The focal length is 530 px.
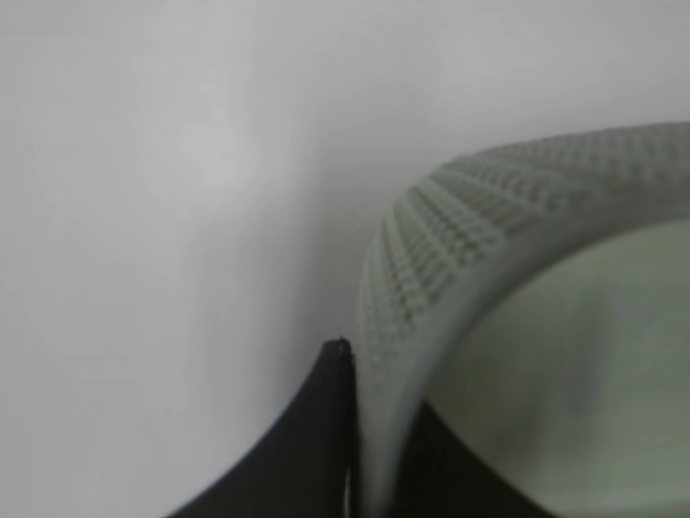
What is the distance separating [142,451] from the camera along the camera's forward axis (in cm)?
26.0

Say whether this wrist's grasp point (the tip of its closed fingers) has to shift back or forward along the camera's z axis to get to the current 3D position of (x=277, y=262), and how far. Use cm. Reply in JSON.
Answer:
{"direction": "forward", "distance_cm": 12.3}

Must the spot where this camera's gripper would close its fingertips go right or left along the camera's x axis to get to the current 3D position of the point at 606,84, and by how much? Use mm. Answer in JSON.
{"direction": "right", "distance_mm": 109}

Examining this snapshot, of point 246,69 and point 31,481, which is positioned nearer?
point 246,69

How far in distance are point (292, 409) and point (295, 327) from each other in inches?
6.41

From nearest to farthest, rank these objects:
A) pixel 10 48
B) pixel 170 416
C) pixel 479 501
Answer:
pixel 479 501
pixel 10 48
pixel 170 416

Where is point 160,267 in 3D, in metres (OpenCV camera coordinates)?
(-0.086, 0.010, 0.242)

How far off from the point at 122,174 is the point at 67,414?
0.391 ft

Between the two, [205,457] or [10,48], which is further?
[205,457]

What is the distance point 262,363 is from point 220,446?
4.8 cm

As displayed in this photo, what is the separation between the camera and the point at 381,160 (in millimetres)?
234

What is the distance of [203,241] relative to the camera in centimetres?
24.0

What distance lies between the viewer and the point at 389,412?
0.087 m

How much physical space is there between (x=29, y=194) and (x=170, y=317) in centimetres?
8.1

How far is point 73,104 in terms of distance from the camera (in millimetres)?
227

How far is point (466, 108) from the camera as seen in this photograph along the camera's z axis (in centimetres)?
23.1

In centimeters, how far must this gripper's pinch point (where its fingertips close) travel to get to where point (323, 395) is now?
3.0

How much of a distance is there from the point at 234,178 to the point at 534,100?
5.33 inches

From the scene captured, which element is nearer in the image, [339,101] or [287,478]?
[287,478]

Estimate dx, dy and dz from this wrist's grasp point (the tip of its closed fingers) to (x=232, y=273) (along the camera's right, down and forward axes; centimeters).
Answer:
(-5.6, -1.9, 12.3)

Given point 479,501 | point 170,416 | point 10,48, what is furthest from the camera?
point 170,416

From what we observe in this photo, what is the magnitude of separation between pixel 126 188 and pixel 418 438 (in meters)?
0.196

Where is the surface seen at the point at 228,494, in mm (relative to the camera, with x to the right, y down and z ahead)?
(-15, 30, 65)

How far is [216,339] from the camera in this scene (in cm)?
25.0

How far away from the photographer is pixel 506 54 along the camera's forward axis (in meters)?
0.227

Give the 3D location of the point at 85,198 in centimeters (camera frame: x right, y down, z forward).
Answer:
(-11.5, -2.0, 23.5)

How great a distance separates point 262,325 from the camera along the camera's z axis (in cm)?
24.9
